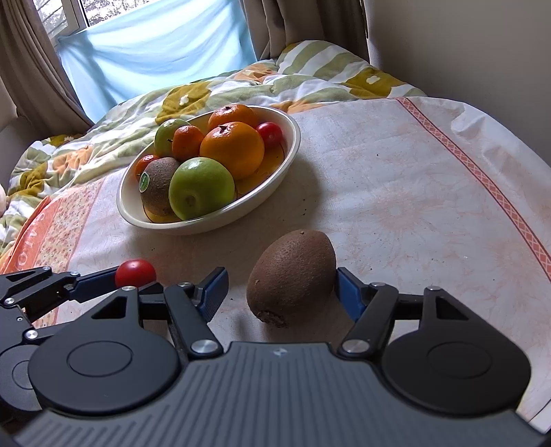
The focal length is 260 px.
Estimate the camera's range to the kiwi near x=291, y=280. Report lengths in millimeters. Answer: Roughly 134 mm
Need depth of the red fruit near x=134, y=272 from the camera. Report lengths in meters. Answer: Roughly 0.148 m
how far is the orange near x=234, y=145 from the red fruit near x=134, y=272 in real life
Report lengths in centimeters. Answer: Roughly 13.1 cm
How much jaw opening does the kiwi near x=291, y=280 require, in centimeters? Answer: Roughly 4.7 cm
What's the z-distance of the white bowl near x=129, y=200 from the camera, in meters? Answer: Roughly 0.232 m
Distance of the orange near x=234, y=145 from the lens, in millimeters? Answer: Roughly 215 mm
